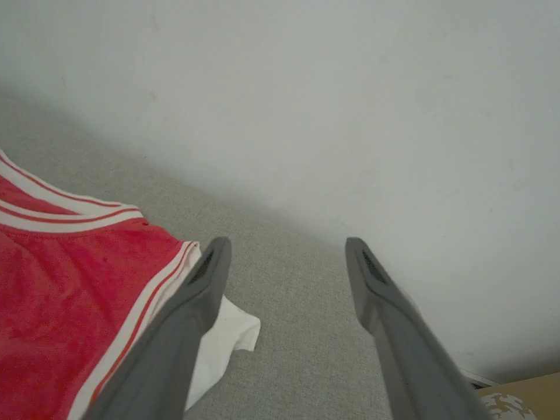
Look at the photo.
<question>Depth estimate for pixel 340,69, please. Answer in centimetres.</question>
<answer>Approximately 30.0 cm.</answer>
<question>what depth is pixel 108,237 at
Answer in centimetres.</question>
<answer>Approximately 27.0 cm.</answer>
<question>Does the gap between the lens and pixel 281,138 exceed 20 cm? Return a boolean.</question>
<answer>True</answer>
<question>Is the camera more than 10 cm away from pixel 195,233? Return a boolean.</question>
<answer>True</answer>
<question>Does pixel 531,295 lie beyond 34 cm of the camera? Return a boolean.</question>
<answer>True</answer>
